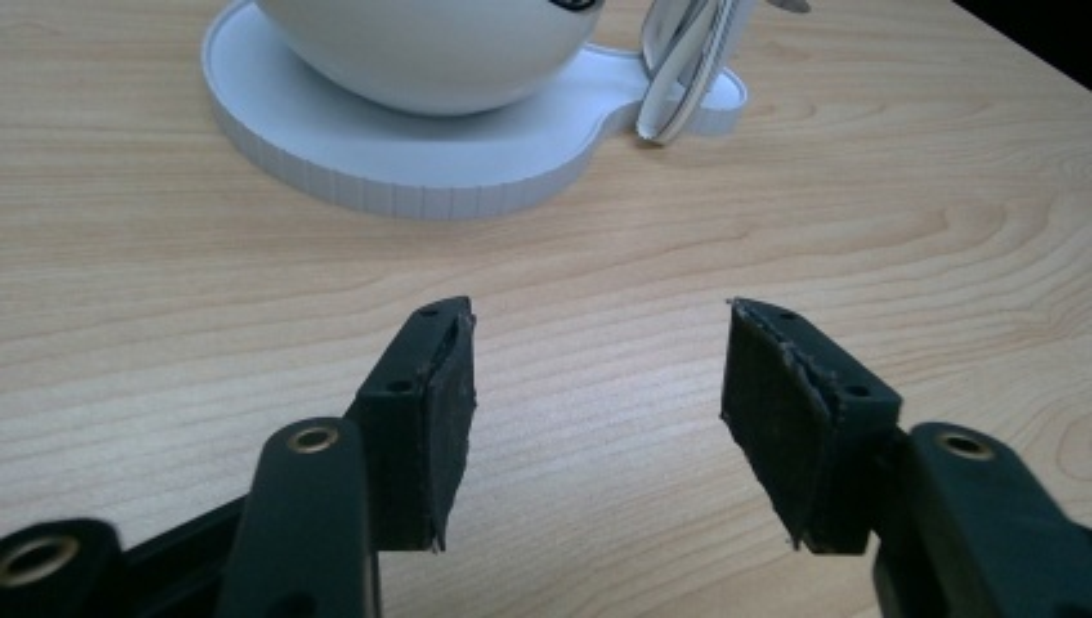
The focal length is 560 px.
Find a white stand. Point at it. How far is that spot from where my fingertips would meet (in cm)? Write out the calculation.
Where the fingertips would meet: at (593, 346), depth ~ 11.4 cm
White stand: at (385, 160), depth ~ 20.3 cm
Ahead = object depth - fingertip depth = 20.3 - 11.4 = 8.9 cm
Right of the fingertips ~ -6.8 cm
Down from the fingertips ~ -6.2 cm
Straight-line distance = sqrt(ahead**2 + right**2 + down**2) = sqrt(8.9**2 + (-6.8)**2 + (-6.2)**2) = 12.8 cm
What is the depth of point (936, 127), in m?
0.362
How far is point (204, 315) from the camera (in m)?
0.164
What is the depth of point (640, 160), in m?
0.262
